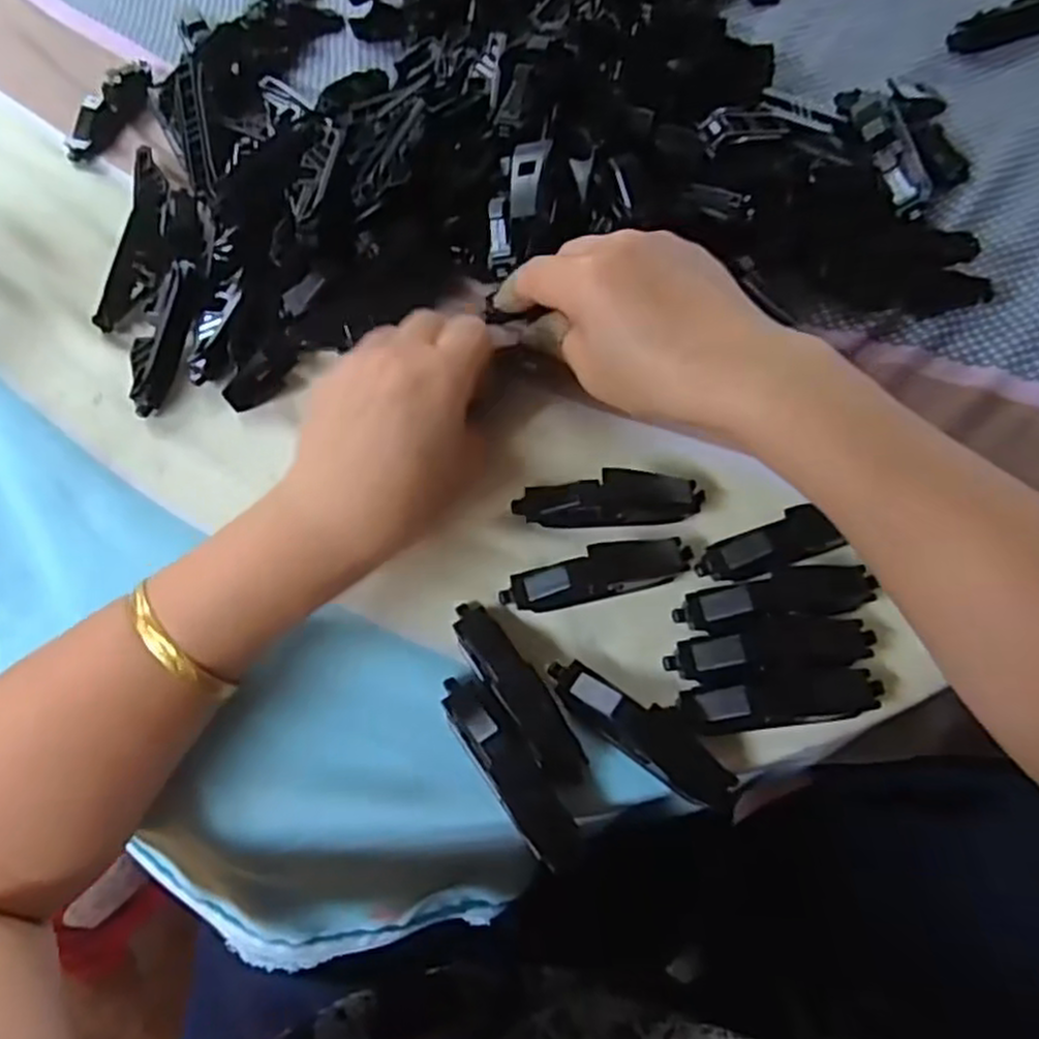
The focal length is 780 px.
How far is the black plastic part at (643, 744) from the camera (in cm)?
30.5
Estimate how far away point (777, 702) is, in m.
0.30
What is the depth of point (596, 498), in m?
0.34
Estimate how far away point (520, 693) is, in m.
0.30
